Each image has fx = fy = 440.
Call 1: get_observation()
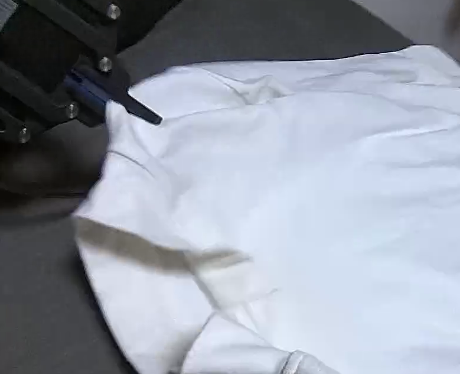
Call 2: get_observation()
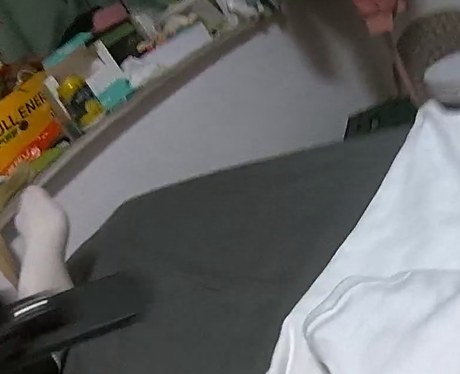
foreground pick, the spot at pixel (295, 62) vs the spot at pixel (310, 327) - The spot at pixel (310, 327).
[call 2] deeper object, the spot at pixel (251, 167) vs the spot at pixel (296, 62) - The spot at pixel (296, 62).
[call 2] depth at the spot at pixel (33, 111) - 1028 mm.
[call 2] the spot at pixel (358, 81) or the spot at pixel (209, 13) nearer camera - The spot at pixel (209, 13).
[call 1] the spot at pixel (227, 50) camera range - 554 mm.
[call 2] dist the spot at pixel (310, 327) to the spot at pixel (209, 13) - 1042 mm.
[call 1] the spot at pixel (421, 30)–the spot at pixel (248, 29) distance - 1038 mm.
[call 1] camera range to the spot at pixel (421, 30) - 1388 mm.
